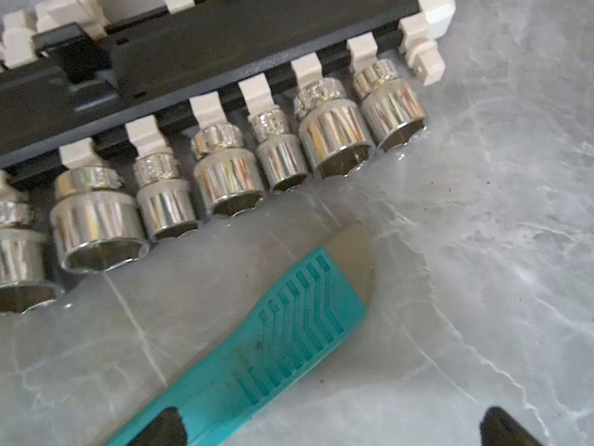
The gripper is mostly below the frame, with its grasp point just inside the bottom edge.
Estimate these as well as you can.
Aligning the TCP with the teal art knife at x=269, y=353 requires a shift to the left.
